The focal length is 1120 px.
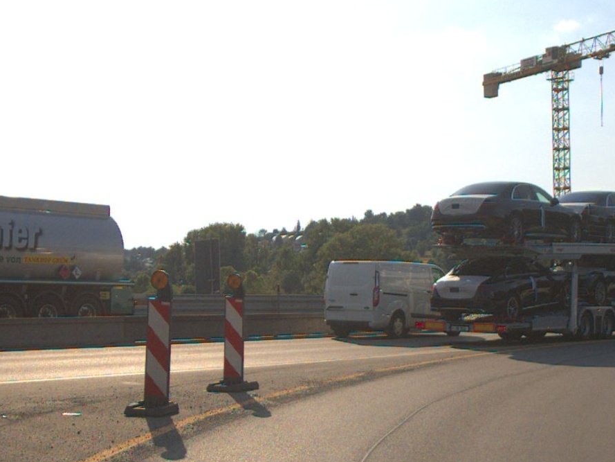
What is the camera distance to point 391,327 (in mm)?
29220

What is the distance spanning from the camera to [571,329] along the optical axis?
94.6ft

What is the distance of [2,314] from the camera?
90.7 feet

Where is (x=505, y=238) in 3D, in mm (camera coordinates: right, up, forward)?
(4713, -185, 26808)

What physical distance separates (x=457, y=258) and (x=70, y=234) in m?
10.2

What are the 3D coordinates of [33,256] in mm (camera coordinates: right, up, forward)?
(-7059, -624, 28589)

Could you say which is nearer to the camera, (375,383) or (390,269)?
(375,383)

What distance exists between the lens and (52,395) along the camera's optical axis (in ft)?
45.3

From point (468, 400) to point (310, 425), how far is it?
134 inches

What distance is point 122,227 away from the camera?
31.3 m

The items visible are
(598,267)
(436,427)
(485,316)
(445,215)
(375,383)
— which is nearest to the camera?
(436,427)

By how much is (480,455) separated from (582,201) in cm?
2245

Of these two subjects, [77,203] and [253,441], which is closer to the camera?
[253,441]

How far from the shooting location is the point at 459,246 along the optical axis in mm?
27797

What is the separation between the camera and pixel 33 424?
1093 cm

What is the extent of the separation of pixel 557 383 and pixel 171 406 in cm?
688

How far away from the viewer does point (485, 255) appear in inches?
1192

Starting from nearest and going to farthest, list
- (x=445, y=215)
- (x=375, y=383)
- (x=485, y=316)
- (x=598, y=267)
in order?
(x=375, y=383) < (x=445, y=215) < (x=485, y=316) < (x=598, y=267)

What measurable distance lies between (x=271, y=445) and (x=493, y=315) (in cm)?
1693

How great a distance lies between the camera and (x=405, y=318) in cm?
2982

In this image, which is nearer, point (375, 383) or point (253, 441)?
point (253, 441)

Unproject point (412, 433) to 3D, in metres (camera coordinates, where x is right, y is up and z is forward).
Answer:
(1.03, -1.89, 10.88)

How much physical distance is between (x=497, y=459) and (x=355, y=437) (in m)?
1.54
